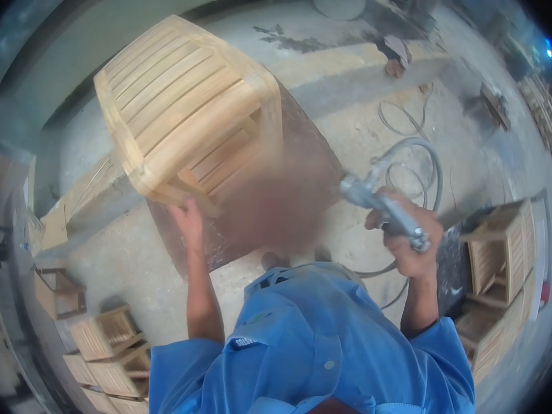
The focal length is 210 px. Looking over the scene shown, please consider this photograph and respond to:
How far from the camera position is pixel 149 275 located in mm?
1377

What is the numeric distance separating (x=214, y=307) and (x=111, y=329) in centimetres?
178.1

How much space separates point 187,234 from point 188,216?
0.132 ft

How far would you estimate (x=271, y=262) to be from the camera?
131.5cm

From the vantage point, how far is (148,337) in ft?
4.098

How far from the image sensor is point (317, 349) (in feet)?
0.655

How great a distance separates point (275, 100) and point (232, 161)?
12.94 inches

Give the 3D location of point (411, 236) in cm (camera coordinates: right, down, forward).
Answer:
(13.2, 2.8, 17.6)

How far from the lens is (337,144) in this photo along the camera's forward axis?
144.6 cm

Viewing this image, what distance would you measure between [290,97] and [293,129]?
0.503 feet

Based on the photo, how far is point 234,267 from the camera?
1330 millimetres

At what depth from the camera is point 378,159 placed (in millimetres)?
222

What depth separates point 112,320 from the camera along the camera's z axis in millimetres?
1188

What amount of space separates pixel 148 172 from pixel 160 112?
10.8 cm

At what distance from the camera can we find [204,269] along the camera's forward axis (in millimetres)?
431

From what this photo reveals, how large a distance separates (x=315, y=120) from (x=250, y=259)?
1.045 metres

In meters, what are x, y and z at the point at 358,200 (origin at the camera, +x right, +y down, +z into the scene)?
(0.089, -0.007, 0.217)

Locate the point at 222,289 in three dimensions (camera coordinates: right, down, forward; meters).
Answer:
(-0.357, 0.563, 1.331)
